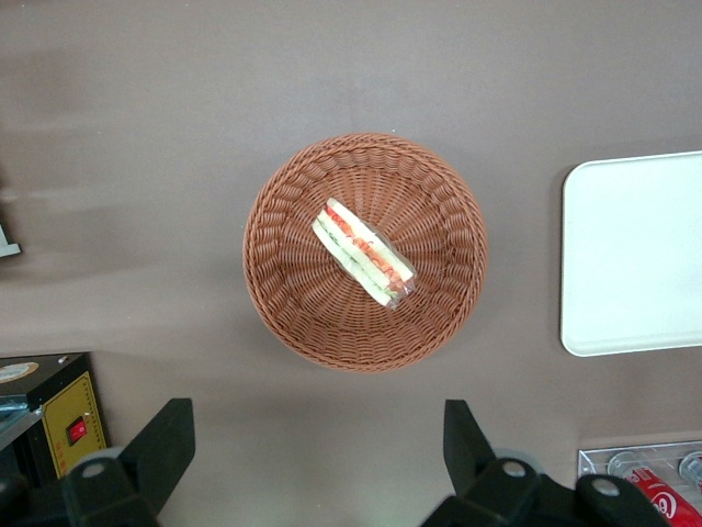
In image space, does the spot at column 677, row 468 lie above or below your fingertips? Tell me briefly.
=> In the picture, the spot at column 677, row 468 is below the fingertips.
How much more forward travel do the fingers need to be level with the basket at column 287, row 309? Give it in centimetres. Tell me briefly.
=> Approximately 38.6 centimetres.
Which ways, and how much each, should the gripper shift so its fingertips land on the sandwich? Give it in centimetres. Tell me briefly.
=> Looks like 2.6 centimetres right, 2.1 centimetres up and 31.4 centimetres forward.
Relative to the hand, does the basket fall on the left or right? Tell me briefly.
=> I'm going with left.
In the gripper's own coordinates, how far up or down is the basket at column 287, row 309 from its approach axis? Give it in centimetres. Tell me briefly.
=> Move the gripper 6.4 centimetres down.
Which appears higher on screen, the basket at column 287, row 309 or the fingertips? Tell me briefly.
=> The basket at column 287, row 309 is higher in the 2D image.
